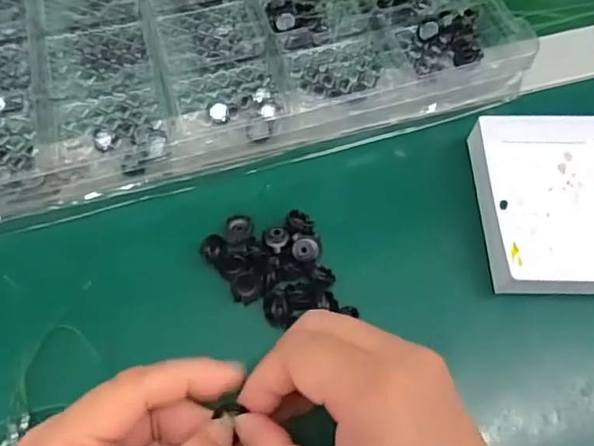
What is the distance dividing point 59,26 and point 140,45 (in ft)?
0.192

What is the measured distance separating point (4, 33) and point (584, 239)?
15.17 inches

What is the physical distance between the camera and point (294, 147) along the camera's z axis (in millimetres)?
347

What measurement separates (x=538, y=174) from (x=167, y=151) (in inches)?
8.66

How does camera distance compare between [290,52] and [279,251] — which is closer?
[279,251]

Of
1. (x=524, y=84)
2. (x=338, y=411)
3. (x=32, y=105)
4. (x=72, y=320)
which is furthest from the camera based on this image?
(x=524, y=84)

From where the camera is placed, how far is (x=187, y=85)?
1.114 feet

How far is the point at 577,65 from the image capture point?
0.384 metres

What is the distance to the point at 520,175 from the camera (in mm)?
339

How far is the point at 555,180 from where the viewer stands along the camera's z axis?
34.0 centimetres

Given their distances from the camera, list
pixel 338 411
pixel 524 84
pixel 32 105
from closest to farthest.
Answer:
pixel 338 411, pixel 32 105, pixel 524 84

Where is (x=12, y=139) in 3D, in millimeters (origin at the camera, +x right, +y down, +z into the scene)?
(-164, -49, 321)

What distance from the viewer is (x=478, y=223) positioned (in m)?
0.329

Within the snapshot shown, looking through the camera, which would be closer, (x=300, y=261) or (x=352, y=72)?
(x=300, y=261)

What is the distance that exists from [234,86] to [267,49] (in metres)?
0.035

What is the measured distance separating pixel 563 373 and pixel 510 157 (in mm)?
125

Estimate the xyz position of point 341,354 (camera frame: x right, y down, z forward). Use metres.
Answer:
(0.015, 0.044, 0.201)

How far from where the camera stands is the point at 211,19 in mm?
371

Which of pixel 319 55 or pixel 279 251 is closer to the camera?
pixel 279 251

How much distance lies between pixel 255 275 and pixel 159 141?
0.097 metres

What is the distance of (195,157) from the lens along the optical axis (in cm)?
33.1

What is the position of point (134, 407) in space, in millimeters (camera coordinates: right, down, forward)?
(-58, 65, 209)

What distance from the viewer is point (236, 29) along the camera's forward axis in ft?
1.204
